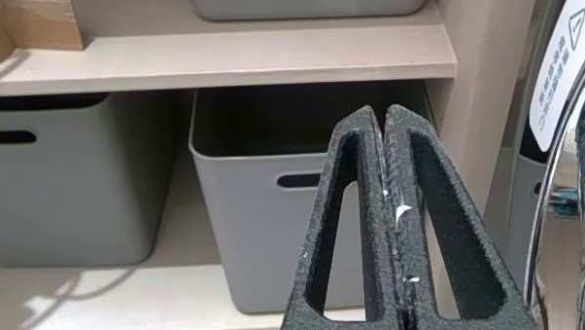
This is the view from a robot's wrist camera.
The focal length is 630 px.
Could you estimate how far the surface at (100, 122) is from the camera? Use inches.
27.9

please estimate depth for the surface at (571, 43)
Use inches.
11.2

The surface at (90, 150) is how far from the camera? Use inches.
28.6

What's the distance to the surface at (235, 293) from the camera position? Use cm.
78.7

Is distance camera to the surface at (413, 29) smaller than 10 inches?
No.

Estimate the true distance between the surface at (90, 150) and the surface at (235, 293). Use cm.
24.6

